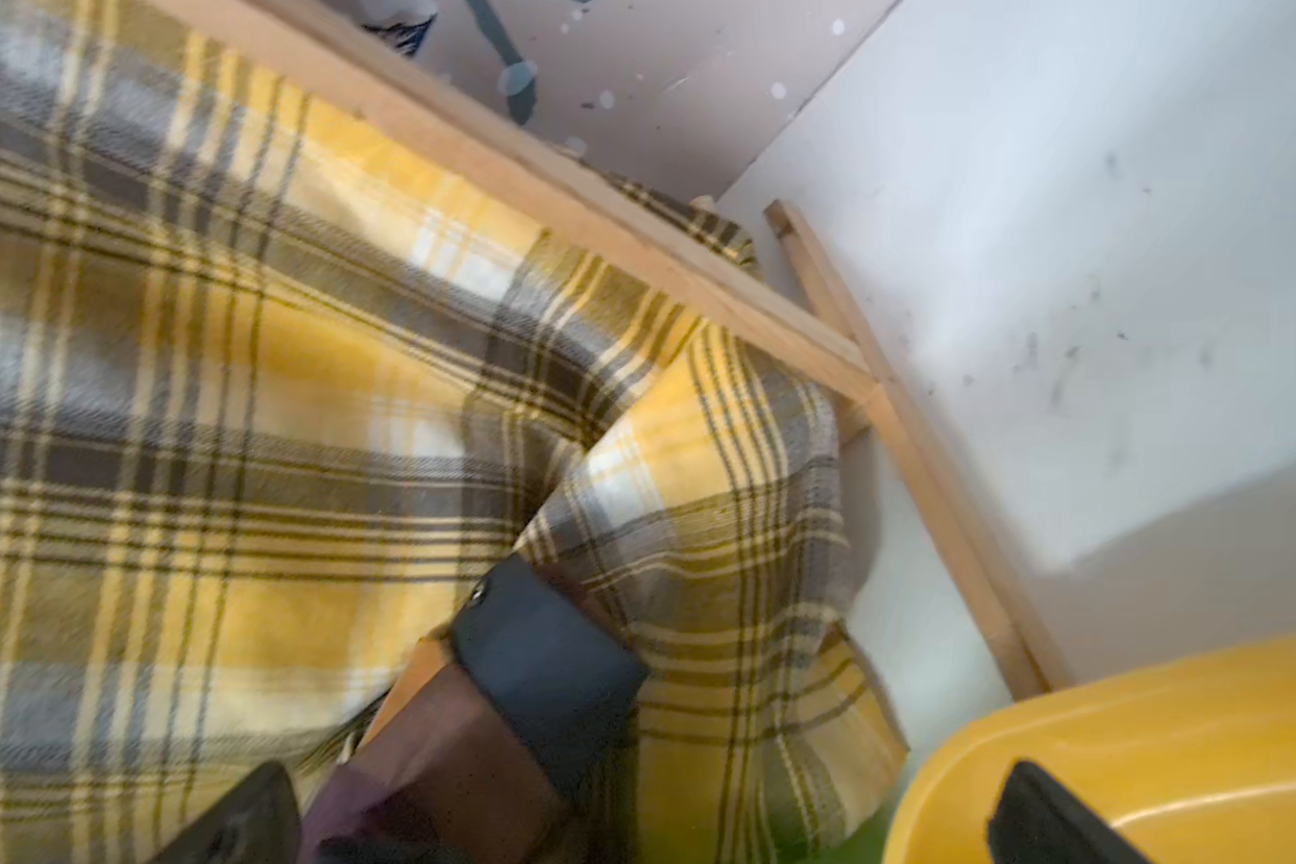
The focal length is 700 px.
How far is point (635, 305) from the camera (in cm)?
32.7
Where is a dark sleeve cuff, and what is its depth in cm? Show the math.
Pixel: (546, 655)
Edges: (507, 723), (595, 620)
Size in pixels = sqrt((595 - 507)^2 + (723 - 620)^2) = 135 px
Actual size: about 4.9 cm
Distance = focal length * actual size / size in pixels = 700 * 4.9 / 135 = 25.4 cm
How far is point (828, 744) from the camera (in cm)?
24.8
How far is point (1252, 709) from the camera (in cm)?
15.2
